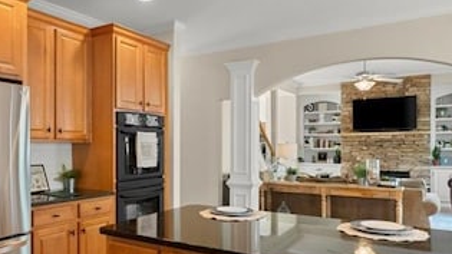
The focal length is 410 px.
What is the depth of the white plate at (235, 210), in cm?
244.0
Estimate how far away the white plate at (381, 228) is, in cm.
198.5
